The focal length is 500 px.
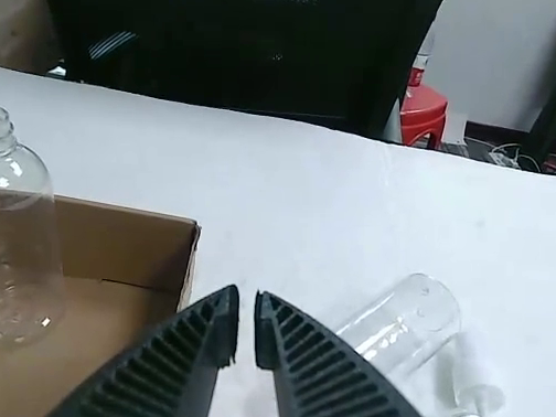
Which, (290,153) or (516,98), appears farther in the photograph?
(516,98)

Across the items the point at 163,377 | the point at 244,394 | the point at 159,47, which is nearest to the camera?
the point at 163,377

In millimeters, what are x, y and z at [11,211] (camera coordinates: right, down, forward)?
(-105, 1, 196)

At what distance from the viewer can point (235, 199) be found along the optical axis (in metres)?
0.36

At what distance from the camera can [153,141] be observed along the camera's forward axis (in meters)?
0.41

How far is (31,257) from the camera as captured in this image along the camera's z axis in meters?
0.21

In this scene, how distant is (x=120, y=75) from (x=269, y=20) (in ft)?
0.66

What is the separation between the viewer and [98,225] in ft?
0.82

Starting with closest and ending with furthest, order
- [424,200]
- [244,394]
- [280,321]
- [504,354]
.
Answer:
[280,321] < [244,394] < [504,354] < [424,200]

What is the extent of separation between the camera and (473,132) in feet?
6.05

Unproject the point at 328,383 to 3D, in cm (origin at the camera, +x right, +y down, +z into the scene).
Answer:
(0.9, 3.3, 9.3)

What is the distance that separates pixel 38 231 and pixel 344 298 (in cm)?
17.3

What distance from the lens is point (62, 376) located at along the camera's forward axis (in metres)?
0.23

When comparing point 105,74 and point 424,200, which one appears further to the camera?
point 105,74

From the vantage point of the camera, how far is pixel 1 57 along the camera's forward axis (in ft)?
3.57

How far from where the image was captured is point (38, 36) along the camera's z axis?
1.20 metres

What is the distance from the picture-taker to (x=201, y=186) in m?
0.37

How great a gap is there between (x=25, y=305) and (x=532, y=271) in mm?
316

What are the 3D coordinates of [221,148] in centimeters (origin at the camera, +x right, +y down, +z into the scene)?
(-4.7, -5.0, 41.4)

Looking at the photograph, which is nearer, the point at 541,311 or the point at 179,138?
the point at 541,311

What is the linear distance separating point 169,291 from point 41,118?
222 millimetres

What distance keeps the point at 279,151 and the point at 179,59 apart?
22.3 cm

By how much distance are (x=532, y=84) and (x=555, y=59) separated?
10.0cm
